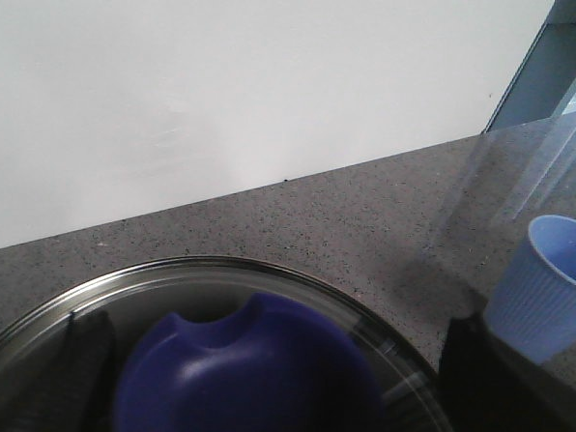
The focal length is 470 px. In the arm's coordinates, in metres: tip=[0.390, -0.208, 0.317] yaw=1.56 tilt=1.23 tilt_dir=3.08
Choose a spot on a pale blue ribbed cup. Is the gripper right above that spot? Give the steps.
Pale blue ribbed cup: pixel (538, 309)
Where the gripper would land: (275, 365)
Error right in the picture: about 0.210 m
Error up in the picture: about 0.147 m
Picture right, in the arm's axes = (cos(yaw), sin(yaw)) = (cos(1.56), sin(1.56)) = (0.011, 1.000)
Picture up, in the arm's axes = (-sin(yaw), cos(yaw)) = (-1.000, 0.011)
Move = error right * picture right + error up * picture up = 0.210 * (0.011, 1.000) + 0.147 * (-1.000, 0.011) = (-0.145, 0.212) m
Target = tip + move = (0.390, -0.208) + (-0.145, 0.212) = (0.245, 0.004) m
Distance to move = sqrt((-0.145)^2 + 0.212^2) = 0.257 m
Lined up (within 0.02 m)? 0.257 >= 0.02, so no
